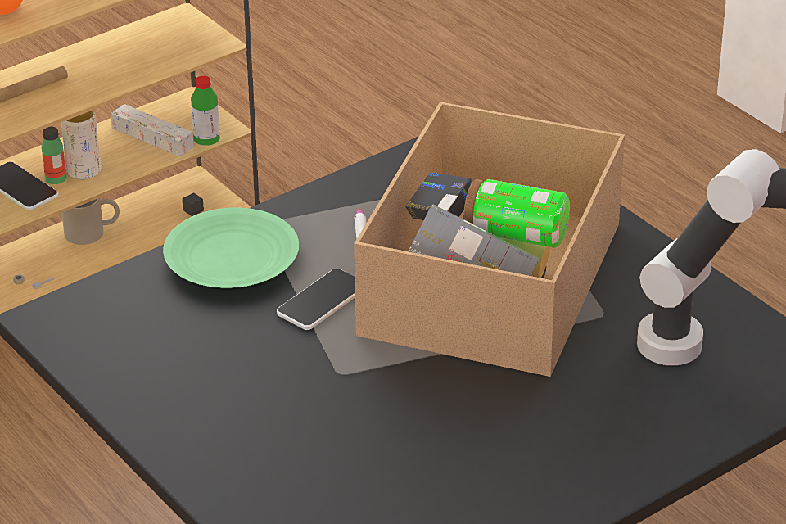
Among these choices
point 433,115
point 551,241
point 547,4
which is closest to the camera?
point 551,241

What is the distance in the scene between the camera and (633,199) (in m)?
4.639

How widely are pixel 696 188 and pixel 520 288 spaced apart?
1634 mm

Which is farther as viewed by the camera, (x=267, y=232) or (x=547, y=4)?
(x=547, y=4)

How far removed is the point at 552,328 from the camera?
3136mm

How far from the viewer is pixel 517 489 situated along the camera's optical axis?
299.9 centimetres

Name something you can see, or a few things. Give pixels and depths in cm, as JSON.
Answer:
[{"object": "plate", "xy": [231, 247], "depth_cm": 344.2}, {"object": "jar", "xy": [518, 212], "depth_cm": 321.4}]

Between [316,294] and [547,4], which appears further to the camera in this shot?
[547,4]

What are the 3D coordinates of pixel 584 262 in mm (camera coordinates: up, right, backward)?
(-1, 285, -3270)

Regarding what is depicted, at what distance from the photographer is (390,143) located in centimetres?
481.6

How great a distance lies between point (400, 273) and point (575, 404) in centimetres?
31.4

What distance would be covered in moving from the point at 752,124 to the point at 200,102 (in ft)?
4.191

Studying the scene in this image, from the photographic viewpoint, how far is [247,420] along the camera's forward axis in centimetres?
311.9

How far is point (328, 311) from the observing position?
10.837 ft

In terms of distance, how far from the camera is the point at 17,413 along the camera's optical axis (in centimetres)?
409.5

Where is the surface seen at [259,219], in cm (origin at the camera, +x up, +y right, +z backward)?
(6.7, -21.1, -348.2)

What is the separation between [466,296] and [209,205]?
1.554 meters

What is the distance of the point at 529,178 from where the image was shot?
3492 millimetres
